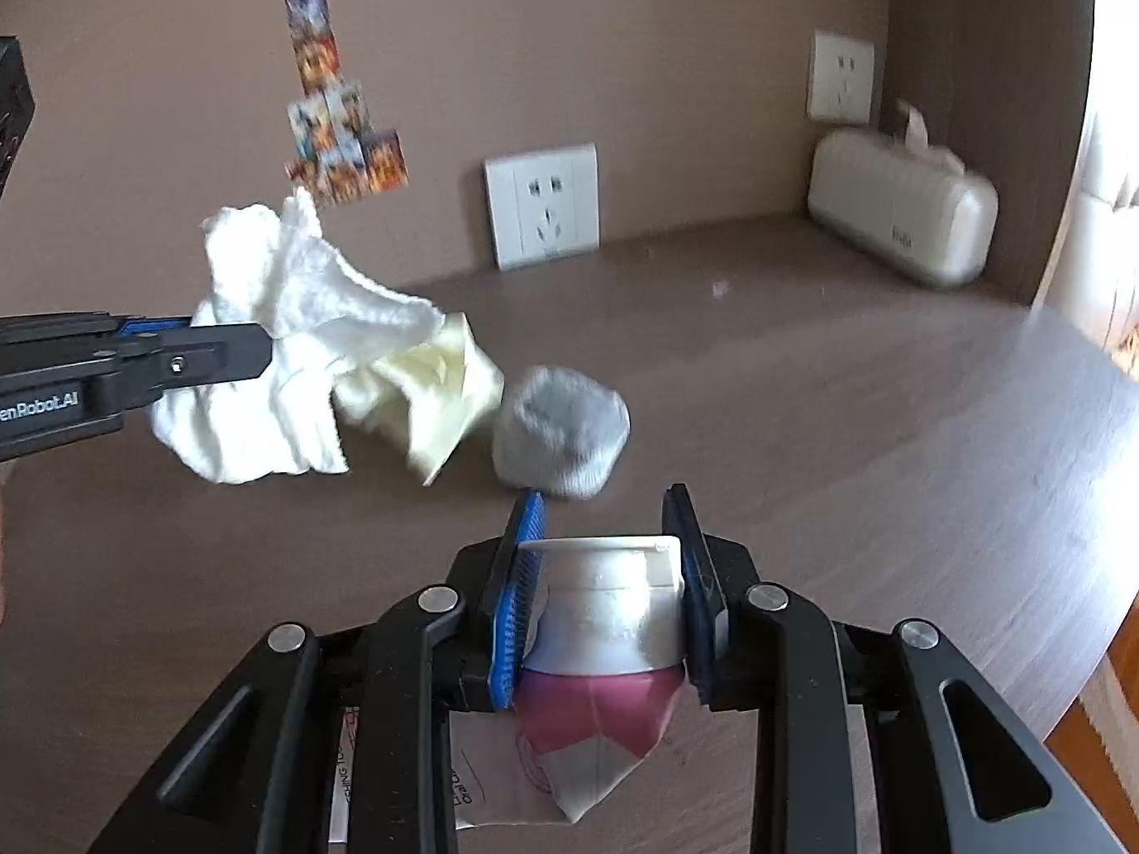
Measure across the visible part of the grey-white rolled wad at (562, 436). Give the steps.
Physical size ~ 5.2 cm
Opposite edges: (497, 410), (618, 458)
Apparent size = sqrt((618 - 497)**2 + (458 - 410)**2) = 130 px
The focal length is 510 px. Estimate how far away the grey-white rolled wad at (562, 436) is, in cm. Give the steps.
Distance = focal length * physical size / apparent size = 510 * 5.2 / 130 = 20.4 cm
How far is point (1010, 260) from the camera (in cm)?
33.6
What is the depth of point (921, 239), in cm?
33.3
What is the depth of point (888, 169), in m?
0.34
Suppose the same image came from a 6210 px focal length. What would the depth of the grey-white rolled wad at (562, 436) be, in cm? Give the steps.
Distance = focal length * physical size / apparent size = 6210 * 5.2 / 130 = 248.4 cm
